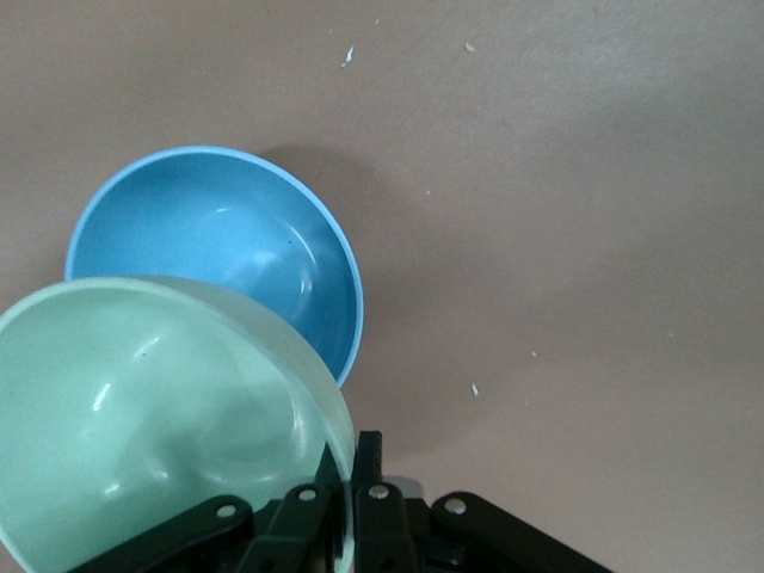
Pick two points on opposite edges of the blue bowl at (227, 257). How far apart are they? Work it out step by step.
Real span ≈ 12.1 cm
Opposite edges: (97, 193), (363, 297)
Span in pixels = √((363 - 97)² + (297 - 193)²) = 286 px
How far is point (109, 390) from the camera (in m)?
0.175
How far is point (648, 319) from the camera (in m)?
0.239
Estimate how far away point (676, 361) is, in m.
0.242
